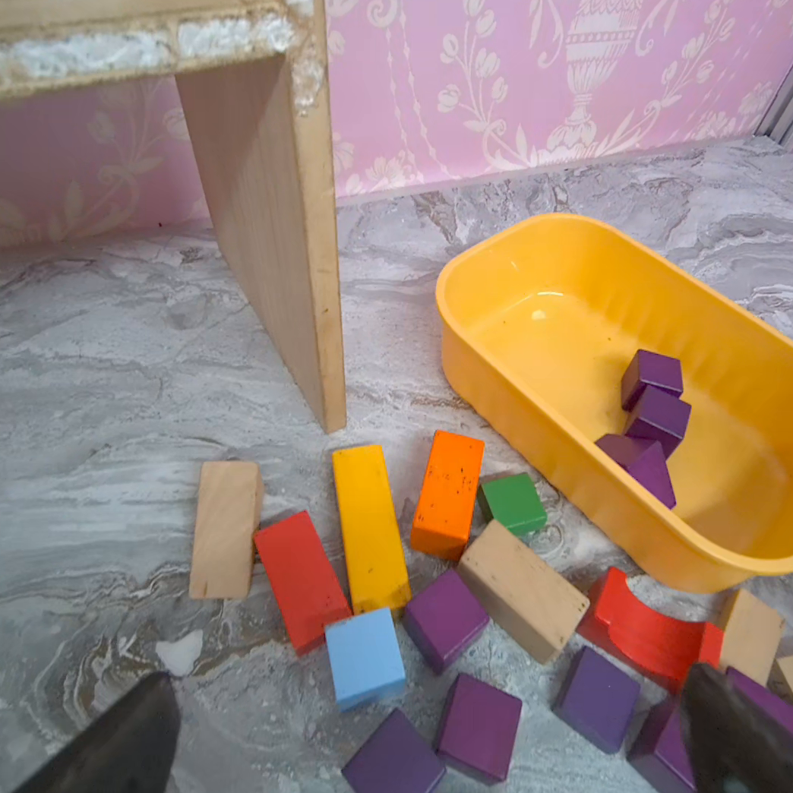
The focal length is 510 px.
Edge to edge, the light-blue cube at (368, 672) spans 3.0 cm.
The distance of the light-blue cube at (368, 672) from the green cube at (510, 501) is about 11.5 cm.
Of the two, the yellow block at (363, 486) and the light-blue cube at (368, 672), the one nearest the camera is the light-blue cube.
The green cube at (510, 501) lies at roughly 29.0 cm from the camera.
